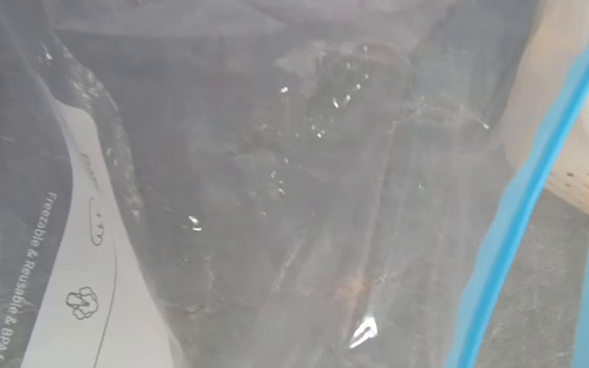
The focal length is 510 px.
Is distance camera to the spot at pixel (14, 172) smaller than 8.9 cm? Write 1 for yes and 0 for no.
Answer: 0
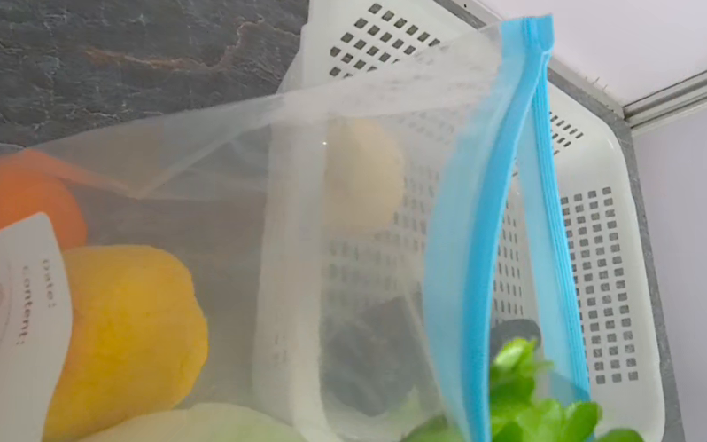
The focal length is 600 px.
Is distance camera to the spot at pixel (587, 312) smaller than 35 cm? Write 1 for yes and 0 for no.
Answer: 0
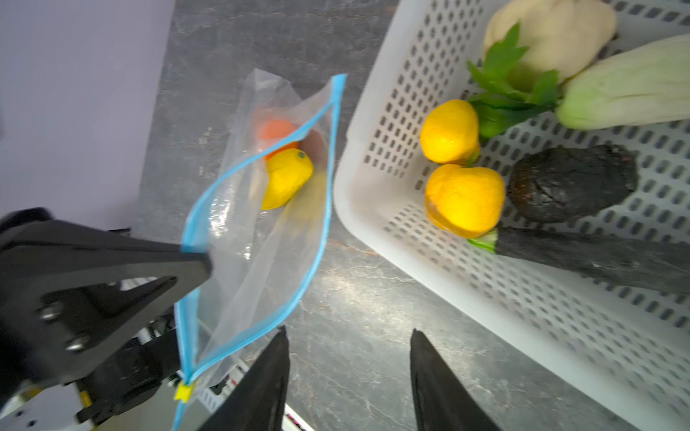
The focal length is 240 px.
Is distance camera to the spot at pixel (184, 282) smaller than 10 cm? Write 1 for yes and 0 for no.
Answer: 0
